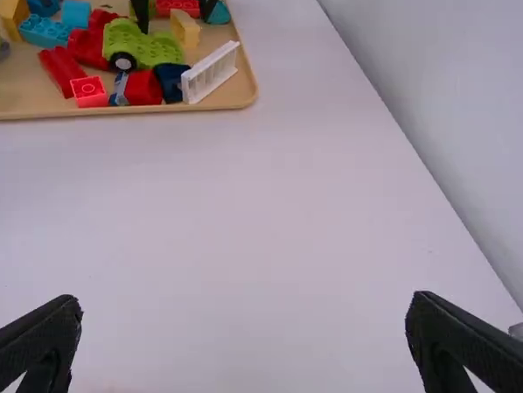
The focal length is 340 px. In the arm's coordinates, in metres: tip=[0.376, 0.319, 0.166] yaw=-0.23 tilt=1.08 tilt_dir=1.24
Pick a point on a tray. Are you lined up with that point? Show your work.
Tray: pixel (24, 91)
Where the gripper would land if it went straight down: (201, 388)
Offset right in the image ≈ -0.219 m
Offset up in the image ≈ 0.286 m
Image right, in the arm's axes = (cos(yaw), sin(yaw)) = (cos(-0.23), sin(-0.23)) = (0.974, -0.228)
Image up, in the arm's axes = (-sin(yaw), cos(yaw)) = (0.228, 0.974)
Move = offset right × image right + offset up × image up = -0.219 × (0.974, -0.228) + 0.286 × (0.228, 0.974) = (-0.148, 0.328) m
New position = tip + move = (0.376, 0.319) + (-0.148, 0.328) = (0.228, 0.647) m
Distance to move = √((-0.148)² + 0.328²) = 0.360 m
Lined up (within 0.02 m)? 0.360 ≥ 0.02, so no
